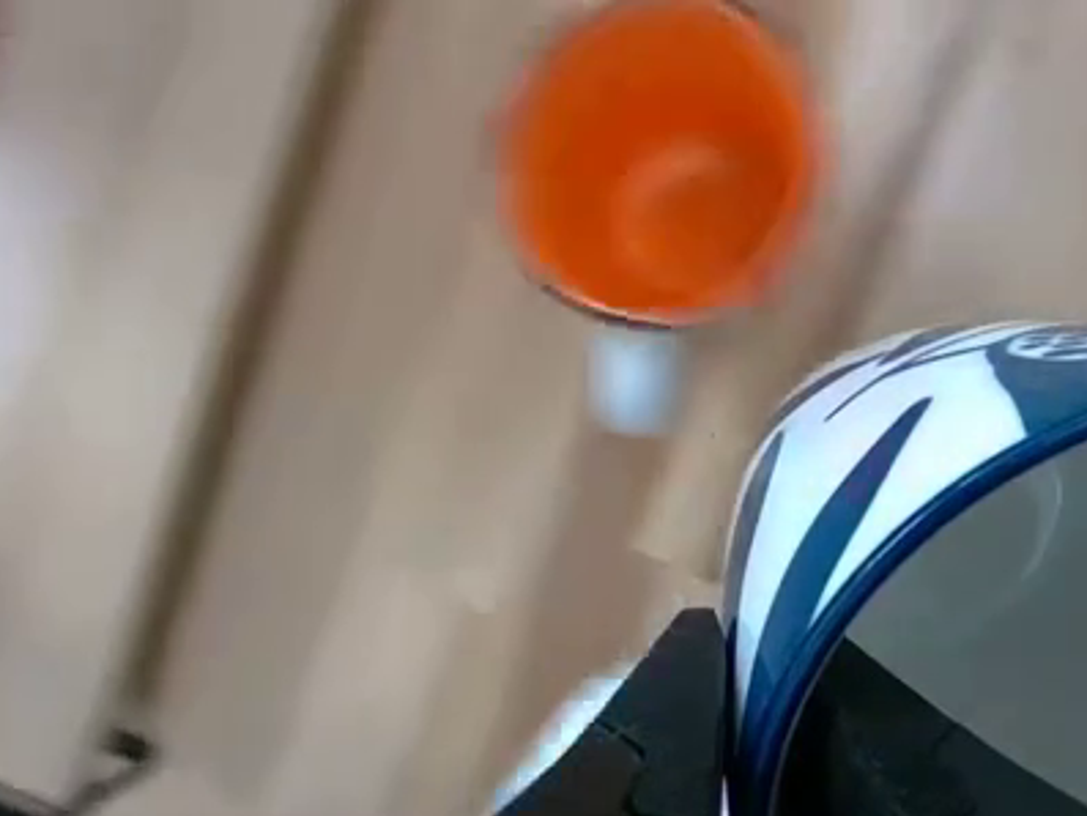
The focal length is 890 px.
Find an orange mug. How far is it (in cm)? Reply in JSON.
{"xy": [661, 132], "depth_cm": 26.7}
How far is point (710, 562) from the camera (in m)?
0.343
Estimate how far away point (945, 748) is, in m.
0.070
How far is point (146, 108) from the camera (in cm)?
29.6
